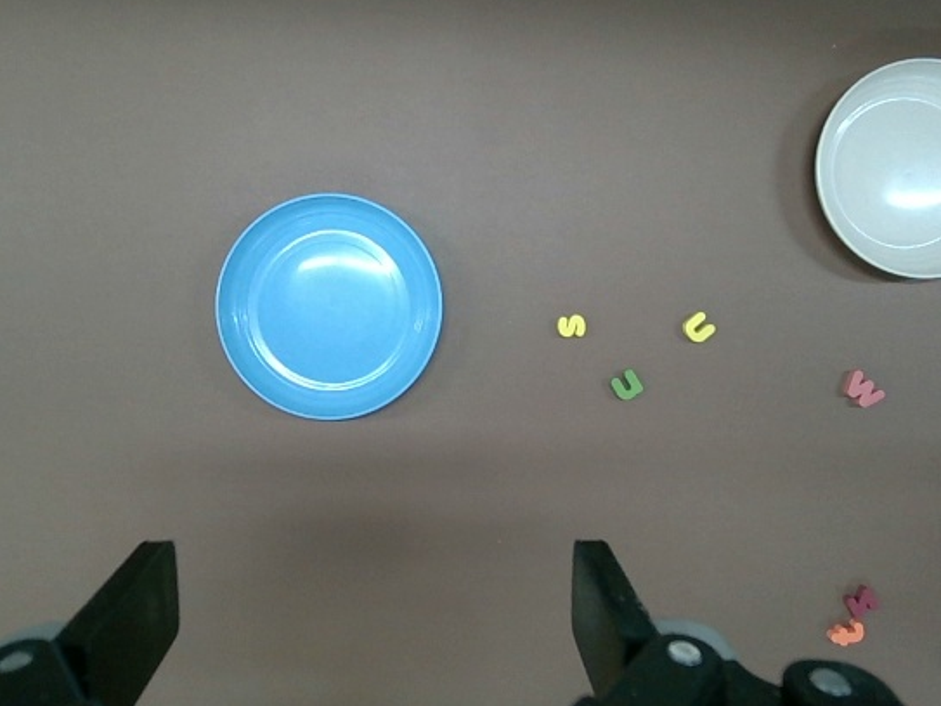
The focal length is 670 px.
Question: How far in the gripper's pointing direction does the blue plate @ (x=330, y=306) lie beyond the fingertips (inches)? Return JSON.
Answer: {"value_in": 17.4}

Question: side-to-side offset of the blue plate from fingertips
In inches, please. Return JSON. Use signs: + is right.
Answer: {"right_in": -2.8}

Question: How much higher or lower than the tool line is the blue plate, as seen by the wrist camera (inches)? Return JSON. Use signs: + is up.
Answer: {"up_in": 0.7}

